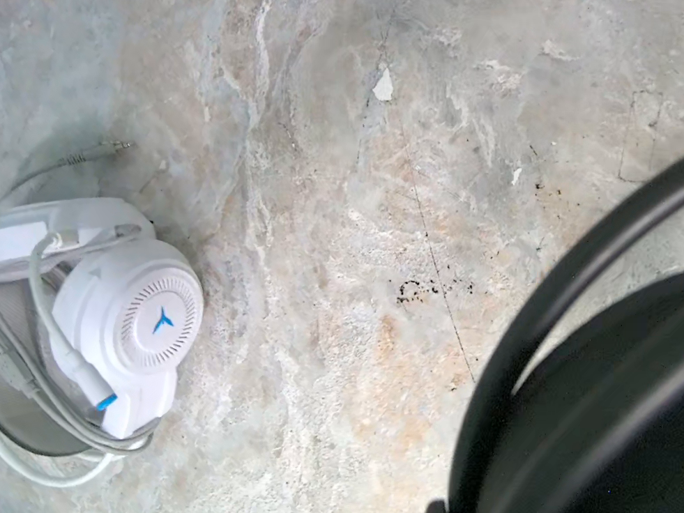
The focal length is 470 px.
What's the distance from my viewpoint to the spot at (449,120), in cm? I'd say 32 centimeters.
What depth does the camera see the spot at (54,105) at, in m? Looks like 0.46 meters.
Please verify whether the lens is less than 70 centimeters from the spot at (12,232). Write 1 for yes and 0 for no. 1
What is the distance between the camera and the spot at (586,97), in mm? The depth is 281 millimeters.
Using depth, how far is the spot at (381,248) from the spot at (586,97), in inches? Roughly 7 inches in a straight line.
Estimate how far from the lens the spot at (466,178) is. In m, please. 0.32 meters, roughly.
